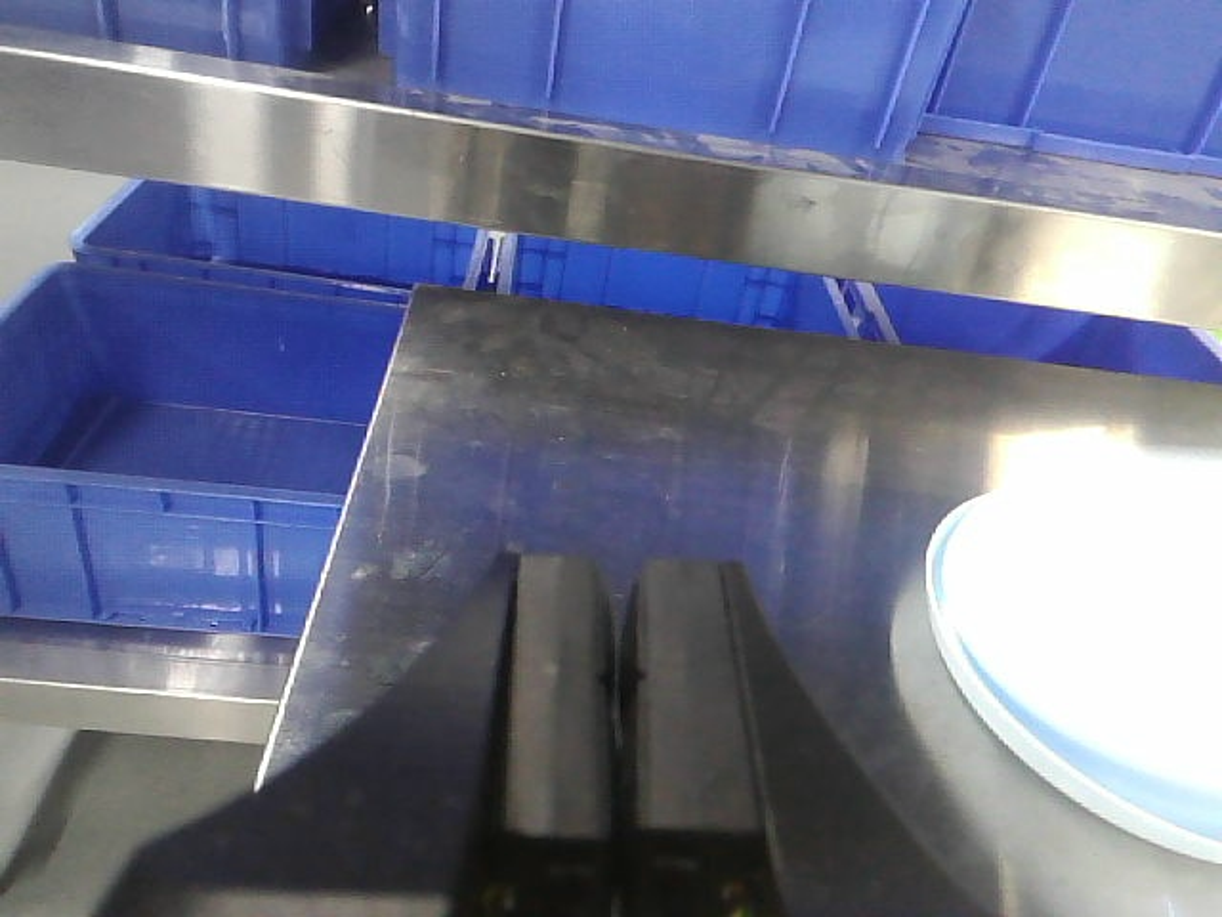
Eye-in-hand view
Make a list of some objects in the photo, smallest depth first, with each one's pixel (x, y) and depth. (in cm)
white round plate: [1081, 623]; 40.5 cm
stainless steel shelf: [829, 467]; 47.2 cm
stainless steel shelf: [957, 216]; 52.6 cm
blue plastic crate: [846, 77]; 55.1 cm
blue plastic crate: [1137, 83]; 64.9 cm
stainless steel shelf: [52, 673]; 78.1 cm
blue plastic crate: [174, 453]; 103.6 cm
blue plastic crate: [218, 235]; 128.7 cm

